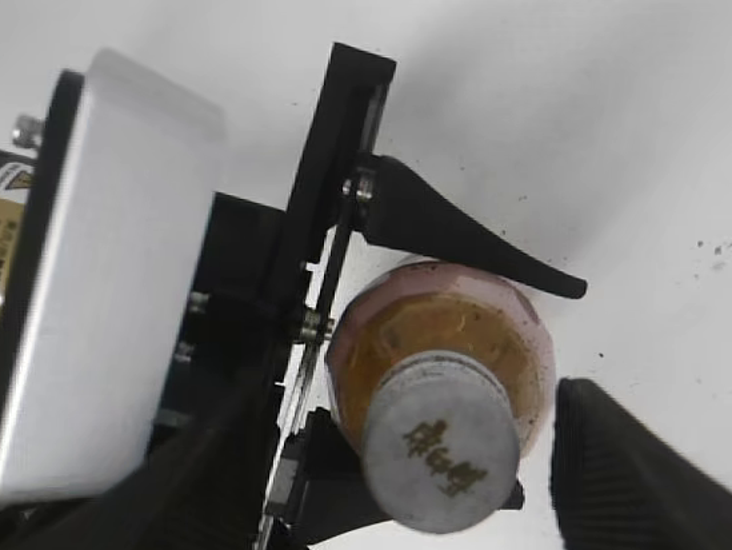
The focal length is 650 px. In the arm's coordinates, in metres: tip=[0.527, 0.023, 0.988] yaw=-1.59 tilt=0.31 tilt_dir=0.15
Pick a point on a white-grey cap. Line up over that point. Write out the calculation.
White-grey cap: pixel (439, 446)
Going straight down, the gripper lands at: (412, 426)
Offset right in the image ≈ 0.005 m
Offset up in the image ≈ -0.004 m
Image right, in the arm's axes = (cos(yaw), sin(yaw)) = (cos(-1.59), sin(-1.59)) = (-0.019, -1.000)
Image up, in the arm's axes = (-sin(yaw), cos(yaw)) = (1.000, -0.019)
Move = offset right * image right + offset up * image up = 0.005 * (-0.019, -1.000) + (-0.004) * (1.000, -0.019) = (-0.004, -0.005) m
Goal = tip + move = (0.527, 0.023) + (-0.004, -0.005) = (0.523, 0.018) m
Distance to move = sqrt((-0.004)^2 + (-0.005)^2) = 0.006 m
Lined up before moving (within 0.02 m)? 0.006 < 0.02, so yes
